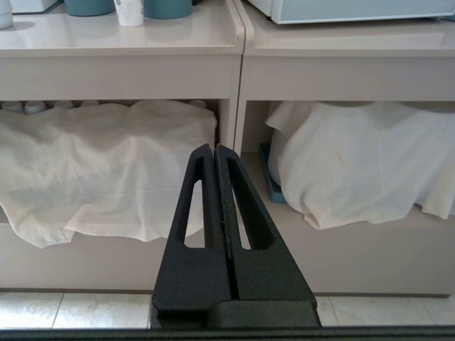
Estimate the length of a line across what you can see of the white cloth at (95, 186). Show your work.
Physical span ~ 38.2 cm
Opposite edges: (91, 106), (98, 235)
Span in the image = sqrt((98 - 91)**2 + (235 - 106)**2) = 129 px
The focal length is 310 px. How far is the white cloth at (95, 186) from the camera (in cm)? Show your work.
Depth = focal length * physical span / span in the image = 310 * 38.2 / 129 = 91.8 cm
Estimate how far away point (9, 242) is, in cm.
93.7
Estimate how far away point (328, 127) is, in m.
0.77
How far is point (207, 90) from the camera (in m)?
0.60
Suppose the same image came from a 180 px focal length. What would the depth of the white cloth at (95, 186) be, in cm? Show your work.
Depth = focal length * physical span / span in the image = 180 * 38.2 / 129 = 53.3 cm
